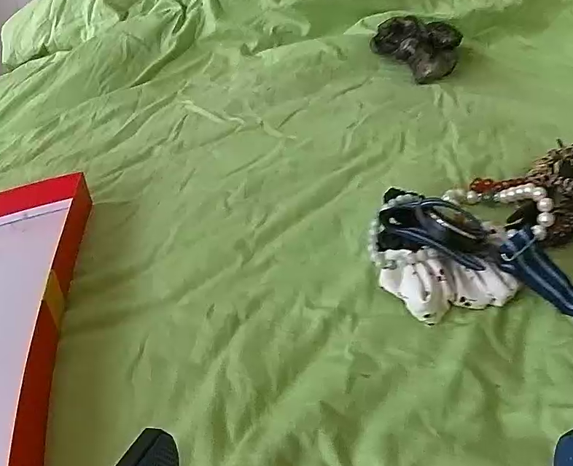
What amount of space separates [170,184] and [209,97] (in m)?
0.155

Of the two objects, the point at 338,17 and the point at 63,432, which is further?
the point at 338,17

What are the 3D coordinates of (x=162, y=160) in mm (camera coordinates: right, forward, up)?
(-109, 379, 64)

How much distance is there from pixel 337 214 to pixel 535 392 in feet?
0.550

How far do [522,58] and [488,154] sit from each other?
241 mm

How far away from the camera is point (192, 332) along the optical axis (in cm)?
23.7

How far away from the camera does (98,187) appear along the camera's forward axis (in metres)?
0.365

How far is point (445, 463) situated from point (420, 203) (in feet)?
0.457

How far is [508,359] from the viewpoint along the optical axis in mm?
199

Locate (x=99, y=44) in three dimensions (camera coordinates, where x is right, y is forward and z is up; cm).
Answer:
(-25.3, 52.1, 25.2)

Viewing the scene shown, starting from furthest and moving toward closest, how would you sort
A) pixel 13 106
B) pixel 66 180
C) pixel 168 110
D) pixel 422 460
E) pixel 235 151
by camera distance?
1. pixel 13 106
2. pixel 168 110
3. pixel 235 151
4. pixel 66 180
5. pixel 422 460

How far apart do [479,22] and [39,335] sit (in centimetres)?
56.0

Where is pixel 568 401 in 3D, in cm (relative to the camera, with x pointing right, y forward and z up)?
(13.2, 17.0, -7.7)

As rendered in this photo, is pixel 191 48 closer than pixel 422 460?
No

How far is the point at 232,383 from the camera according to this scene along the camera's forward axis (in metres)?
0.210

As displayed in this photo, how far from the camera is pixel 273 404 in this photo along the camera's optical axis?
199 mm

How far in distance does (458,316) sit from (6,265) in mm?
317

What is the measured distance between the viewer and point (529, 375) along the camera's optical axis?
189mm

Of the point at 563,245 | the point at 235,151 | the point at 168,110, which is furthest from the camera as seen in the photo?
the point at 168,110

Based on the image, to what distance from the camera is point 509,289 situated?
21.9cm

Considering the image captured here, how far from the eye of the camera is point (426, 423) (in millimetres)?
179

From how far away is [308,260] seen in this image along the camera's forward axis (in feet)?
0.878

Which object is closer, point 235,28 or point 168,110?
point 168,110
